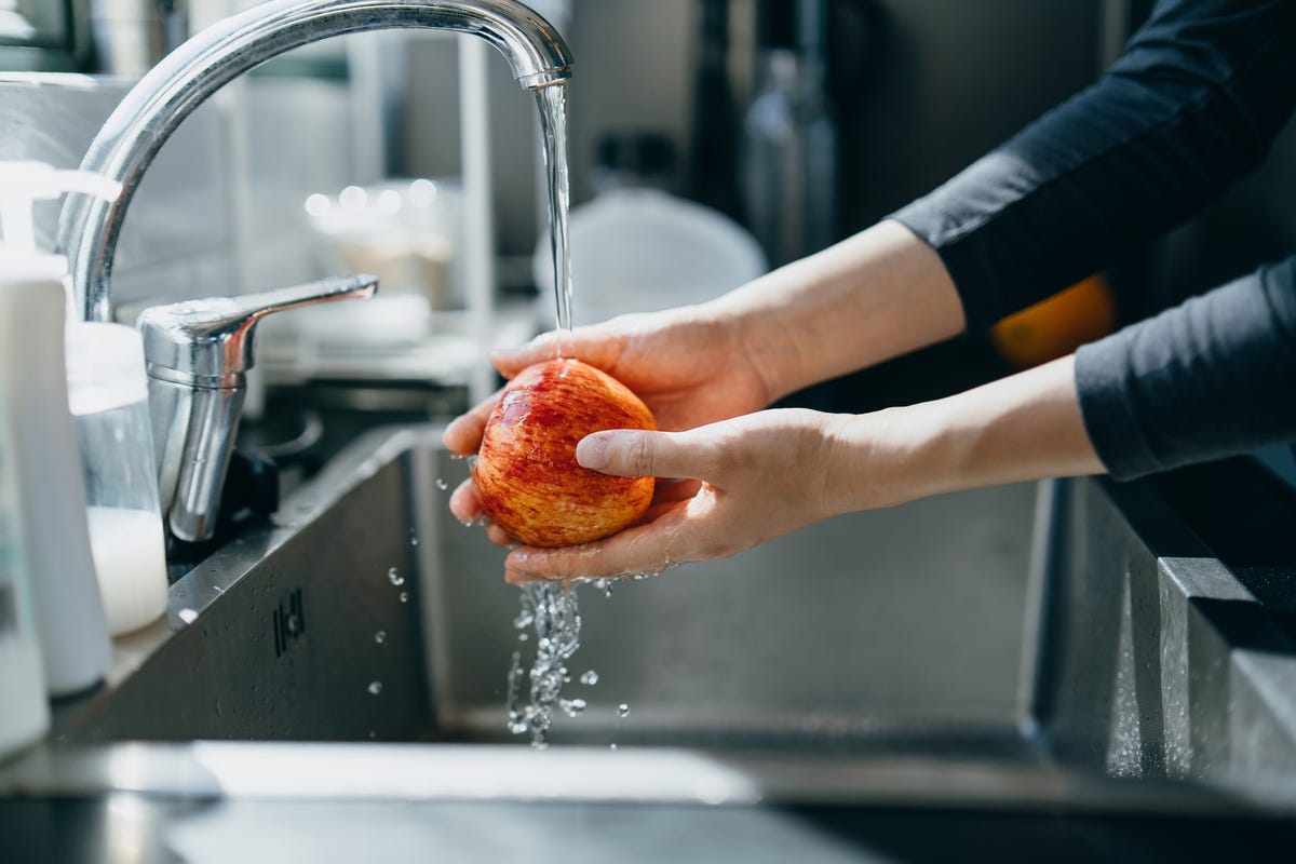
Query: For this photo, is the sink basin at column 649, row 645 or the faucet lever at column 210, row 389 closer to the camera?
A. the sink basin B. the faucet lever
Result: B.
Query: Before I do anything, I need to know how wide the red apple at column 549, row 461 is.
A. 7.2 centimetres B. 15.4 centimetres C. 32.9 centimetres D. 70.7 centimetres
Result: A.
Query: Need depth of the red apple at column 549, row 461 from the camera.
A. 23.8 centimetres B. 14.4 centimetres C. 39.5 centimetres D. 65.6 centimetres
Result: D.
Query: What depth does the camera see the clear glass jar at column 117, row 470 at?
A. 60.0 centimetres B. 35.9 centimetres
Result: A.
